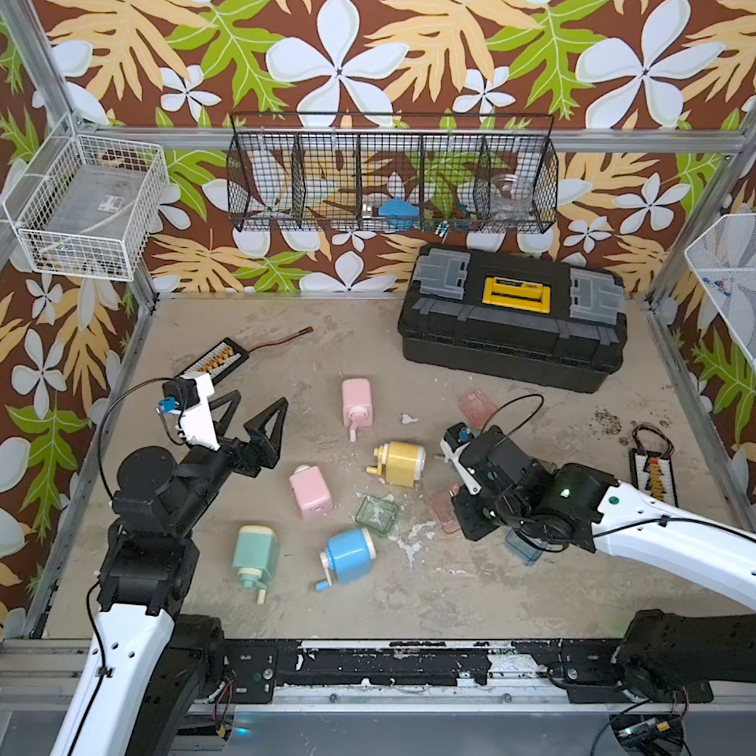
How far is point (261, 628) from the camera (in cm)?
79.9
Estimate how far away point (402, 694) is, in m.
0.744
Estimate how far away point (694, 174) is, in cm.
102.7
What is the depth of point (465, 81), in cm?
88.8
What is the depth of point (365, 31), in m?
0.825
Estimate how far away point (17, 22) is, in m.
0.788
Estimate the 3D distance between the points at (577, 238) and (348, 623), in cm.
88.3
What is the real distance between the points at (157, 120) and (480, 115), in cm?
56.8
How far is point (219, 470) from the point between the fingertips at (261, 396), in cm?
12.0
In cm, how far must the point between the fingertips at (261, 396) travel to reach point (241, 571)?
28.0
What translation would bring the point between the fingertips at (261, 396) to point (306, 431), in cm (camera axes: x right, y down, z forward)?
2.0, 9.4, 29.9
